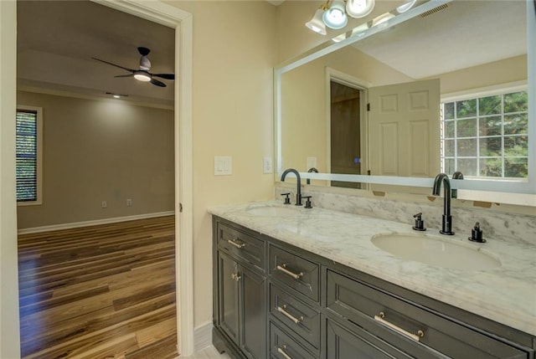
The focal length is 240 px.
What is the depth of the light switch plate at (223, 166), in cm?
169.3
